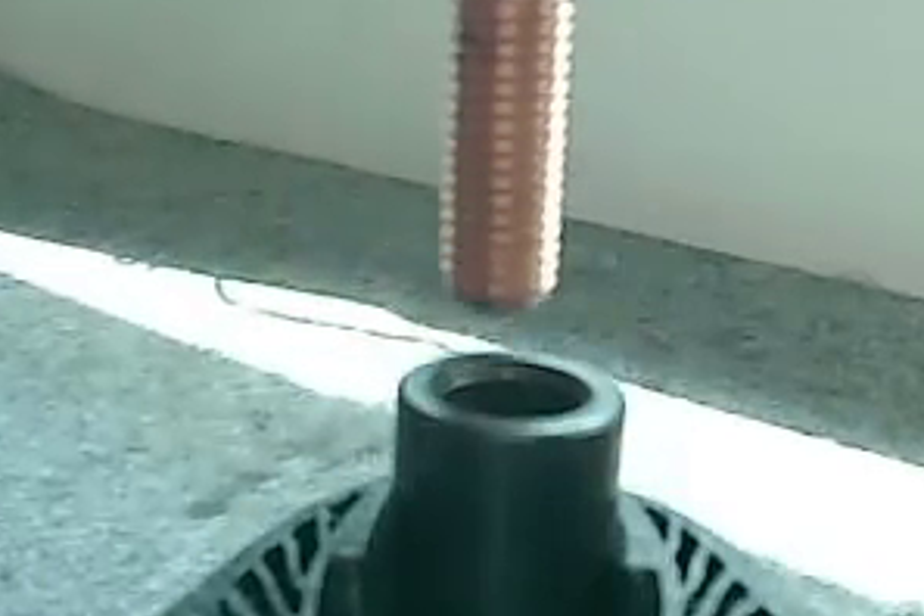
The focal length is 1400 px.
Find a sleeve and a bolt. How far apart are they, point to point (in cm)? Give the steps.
Sleeve: at (505, 440), depth ≈ 11.2 cm
Bolt: at (511, 144), depth ≈ 10.5 cm
Gap across the image ≈ 2.3 cm
Depth gap = 11.2 - 10.5 = 0.7 cm
Distance = √(gap across the image² + depth gap²) = √(2.3² + 0.7²) = 2.4 cm
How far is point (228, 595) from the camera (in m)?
0.109
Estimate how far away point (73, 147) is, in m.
0.664
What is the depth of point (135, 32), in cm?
69.0
